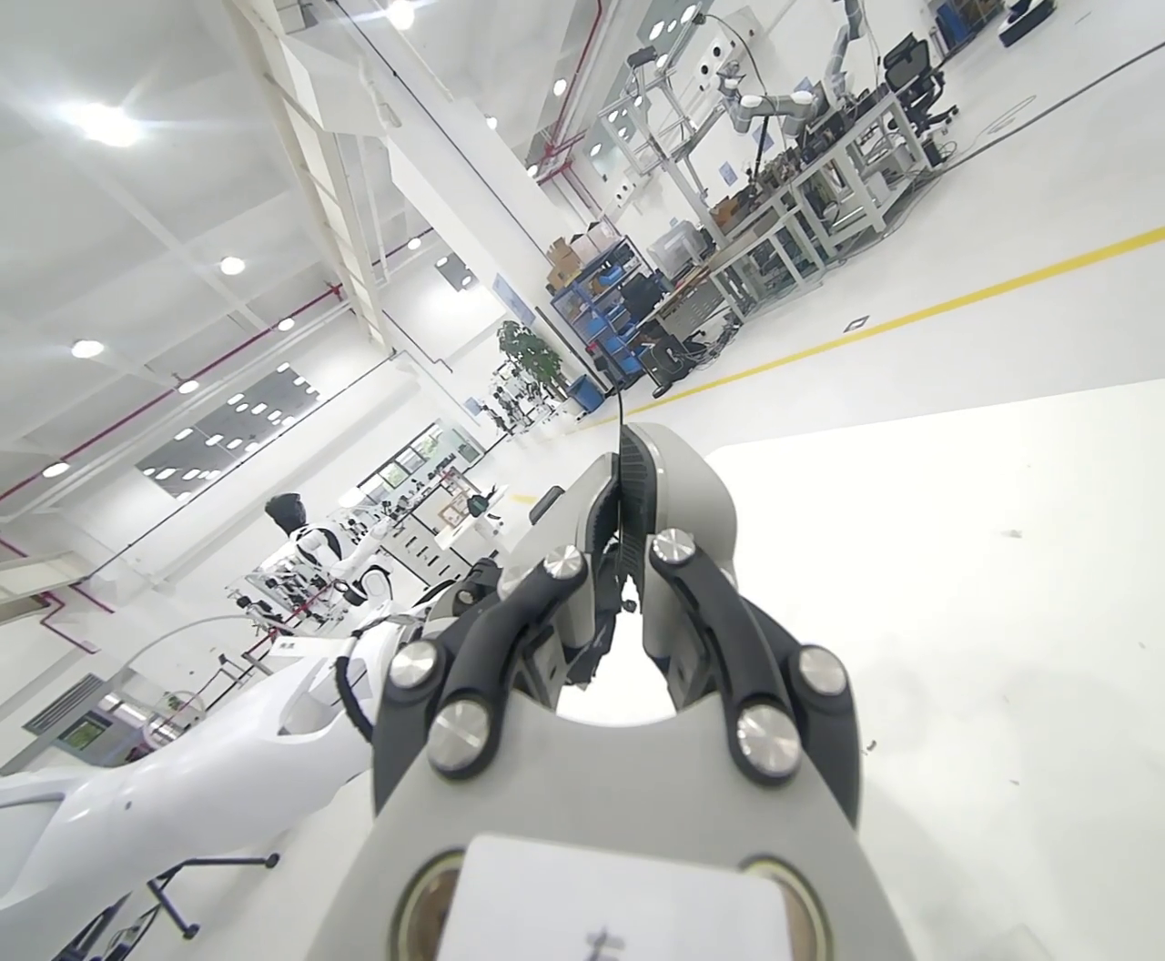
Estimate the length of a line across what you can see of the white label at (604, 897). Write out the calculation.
Actual size ~ 3.7 cm
Edge pixels: (454, 897), (782, 897)
Size in the image = 782 - 454 = 328 px
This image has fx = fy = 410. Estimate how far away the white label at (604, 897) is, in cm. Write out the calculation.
Depth = focal length * actual size / size in the image = 410 * 3.7 / 328 = 4.6 cm
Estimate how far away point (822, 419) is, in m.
1.934
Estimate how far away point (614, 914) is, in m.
0.045
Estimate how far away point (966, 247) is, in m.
2.224
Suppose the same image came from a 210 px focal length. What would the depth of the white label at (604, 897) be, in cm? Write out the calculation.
Depth = focal length * actual size / size in the image = 210 * 3.7 / 328 = 2.4 cm
